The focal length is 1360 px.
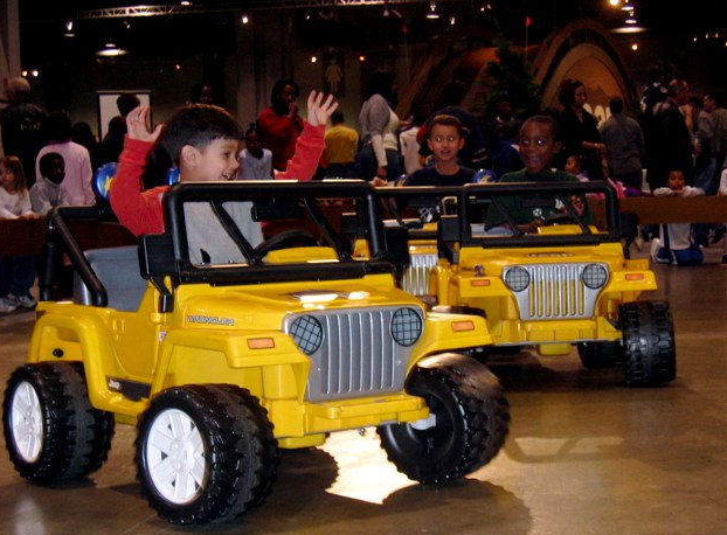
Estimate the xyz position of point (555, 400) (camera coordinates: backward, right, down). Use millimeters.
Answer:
(-7324, 1032, 712)

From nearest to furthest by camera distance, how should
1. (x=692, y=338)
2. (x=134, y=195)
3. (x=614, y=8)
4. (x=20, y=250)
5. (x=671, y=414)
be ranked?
(x=134, y=195) → (x=671, y=414) → (x=692, y=338) → (x=20, y=250) → (x=614, y=8)

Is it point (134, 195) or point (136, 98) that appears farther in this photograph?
point (136, 98)

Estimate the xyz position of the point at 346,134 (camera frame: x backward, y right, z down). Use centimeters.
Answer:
(-1708, -21, -166)

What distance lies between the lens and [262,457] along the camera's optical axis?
4562 mm

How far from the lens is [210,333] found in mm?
4784

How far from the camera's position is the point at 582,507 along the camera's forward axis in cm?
492

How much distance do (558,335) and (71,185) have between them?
772 cm

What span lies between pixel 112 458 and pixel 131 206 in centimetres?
118

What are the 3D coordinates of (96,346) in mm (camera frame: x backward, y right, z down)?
(-5587, -1095, 323)

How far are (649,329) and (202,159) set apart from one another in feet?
9.53

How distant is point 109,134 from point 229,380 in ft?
31.6

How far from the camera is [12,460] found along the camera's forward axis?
569 centimetres

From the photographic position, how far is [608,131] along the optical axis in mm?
18522

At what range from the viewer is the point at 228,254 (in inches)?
223

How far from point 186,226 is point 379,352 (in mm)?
1028

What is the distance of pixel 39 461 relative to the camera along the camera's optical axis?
217 inches

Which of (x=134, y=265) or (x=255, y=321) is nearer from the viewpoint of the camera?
(x=255, y=321)

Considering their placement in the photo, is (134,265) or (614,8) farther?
(614,8)

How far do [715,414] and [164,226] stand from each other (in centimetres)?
304

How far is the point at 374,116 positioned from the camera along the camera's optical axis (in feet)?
51.4

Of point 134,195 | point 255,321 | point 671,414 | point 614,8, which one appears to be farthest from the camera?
point 614,8

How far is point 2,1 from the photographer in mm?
19092
